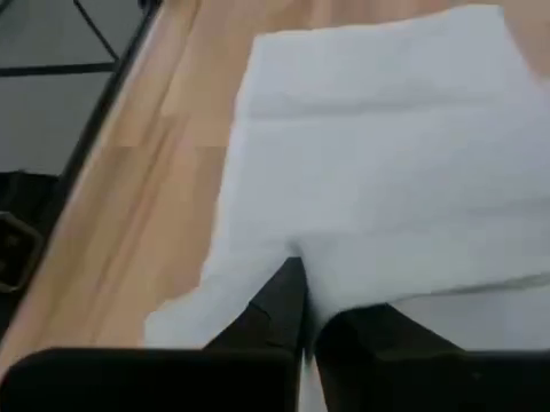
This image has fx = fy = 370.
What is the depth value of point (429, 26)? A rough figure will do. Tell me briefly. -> Estimated at 34 centimetres.
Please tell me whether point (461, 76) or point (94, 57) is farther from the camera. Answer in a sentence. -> The more distant is point (94, 57).
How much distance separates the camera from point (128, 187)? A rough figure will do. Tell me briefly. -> Approximately 30 centimetres.
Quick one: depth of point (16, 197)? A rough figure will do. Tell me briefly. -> Around 26 centimetres.
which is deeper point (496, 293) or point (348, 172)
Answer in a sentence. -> That's point (348, 172).
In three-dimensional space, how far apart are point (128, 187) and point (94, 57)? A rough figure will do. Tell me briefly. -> Looks like 21 centimetres.
